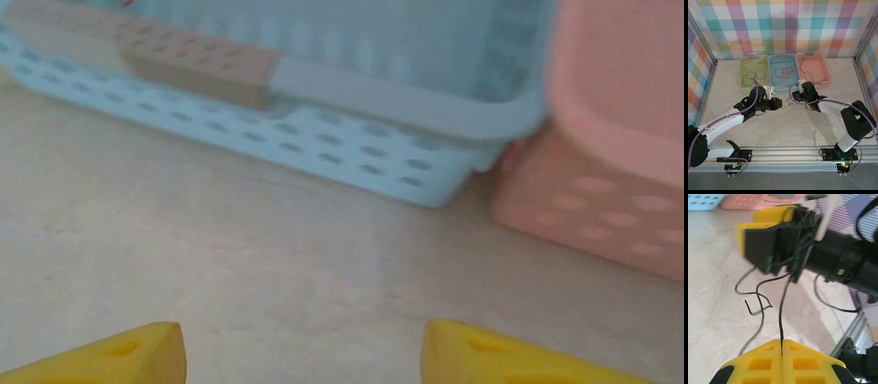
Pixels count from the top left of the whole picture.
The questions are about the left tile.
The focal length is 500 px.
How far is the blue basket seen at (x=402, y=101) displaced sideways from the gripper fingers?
2 cm right.

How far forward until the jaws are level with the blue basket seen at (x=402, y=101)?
Around 4 cm.

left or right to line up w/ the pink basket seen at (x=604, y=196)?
Right.

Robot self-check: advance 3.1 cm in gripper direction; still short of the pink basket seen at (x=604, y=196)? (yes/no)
Yes.

